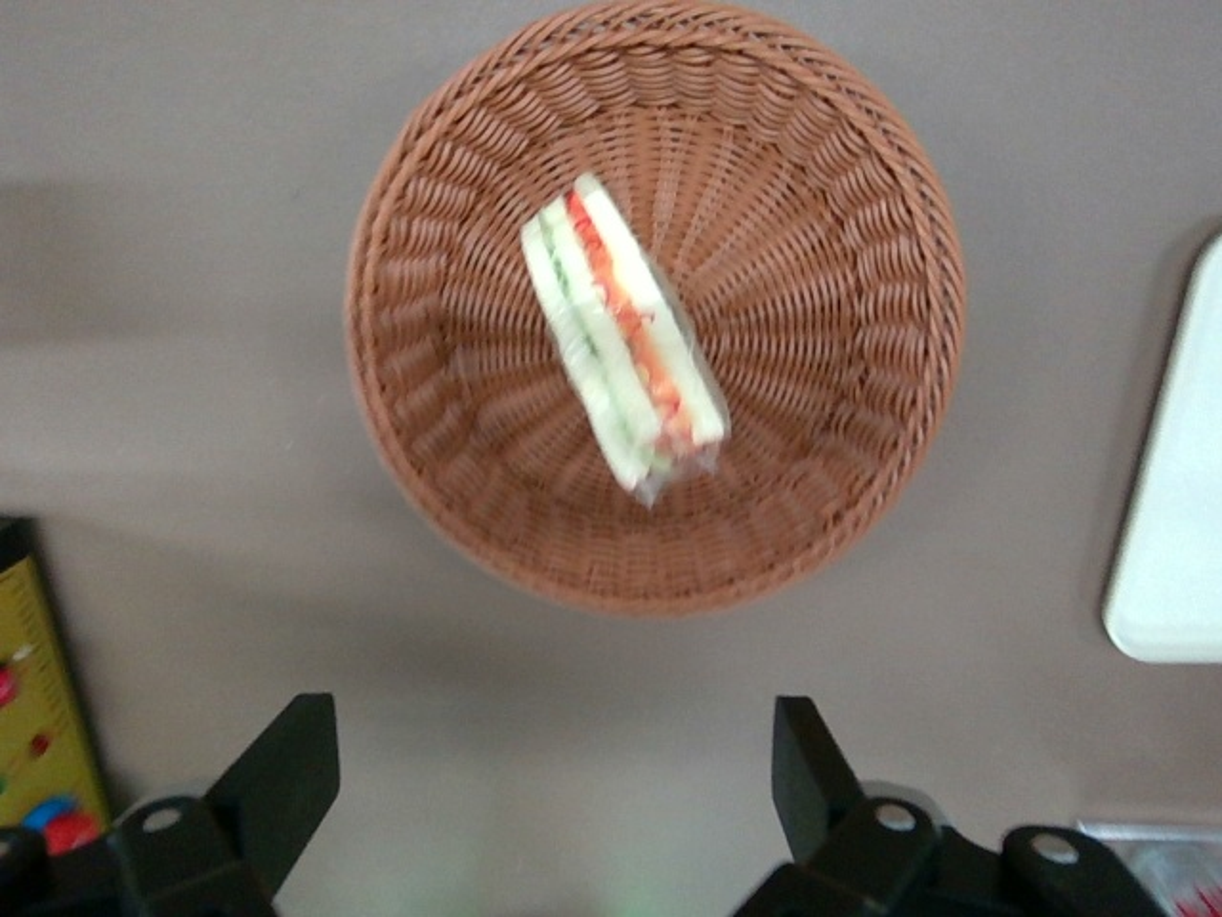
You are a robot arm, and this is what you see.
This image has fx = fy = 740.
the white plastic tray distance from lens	45.1 cm
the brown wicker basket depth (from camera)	36.9 cm
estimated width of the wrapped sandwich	5.4 cm
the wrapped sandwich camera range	29.3 cm
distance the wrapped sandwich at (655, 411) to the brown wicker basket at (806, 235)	14.4 cm
